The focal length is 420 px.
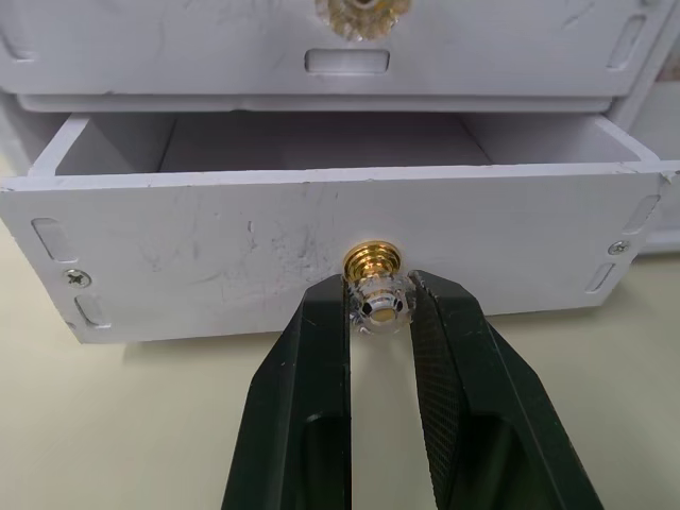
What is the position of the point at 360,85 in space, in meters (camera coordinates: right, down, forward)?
(0.005, -0.037, 0.093)

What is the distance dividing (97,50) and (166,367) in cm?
8.4

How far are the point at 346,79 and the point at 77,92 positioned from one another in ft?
0.192

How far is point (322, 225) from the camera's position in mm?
89

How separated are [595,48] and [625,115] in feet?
0.077

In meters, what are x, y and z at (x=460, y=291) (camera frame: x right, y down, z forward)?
(0.023, 0.008, 0.080)

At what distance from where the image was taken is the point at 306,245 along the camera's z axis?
0.301ft

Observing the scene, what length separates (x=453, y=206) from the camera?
8.8cm

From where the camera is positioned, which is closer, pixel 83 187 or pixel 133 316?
pixel 83 187

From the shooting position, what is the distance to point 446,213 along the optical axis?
0.089 m

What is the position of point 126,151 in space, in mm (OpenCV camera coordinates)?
(-61, -29, 119)

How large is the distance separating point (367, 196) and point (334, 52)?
1.26 inches

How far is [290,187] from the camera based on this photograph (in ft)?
0.266

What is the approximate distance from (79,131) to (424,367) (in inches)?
3.67

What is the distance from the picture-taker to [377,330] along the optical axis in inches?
3.52

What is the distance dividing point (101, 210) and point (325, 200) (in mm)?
43

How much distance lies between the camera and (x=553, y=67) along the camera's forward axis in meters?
0.098

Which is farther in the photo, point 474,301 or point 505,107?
point 505,107

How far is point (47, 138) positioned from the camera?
0.102 m

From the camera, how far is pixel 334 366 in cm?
6.4

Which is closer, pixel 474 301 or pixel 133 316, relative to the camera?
pixel 474 301
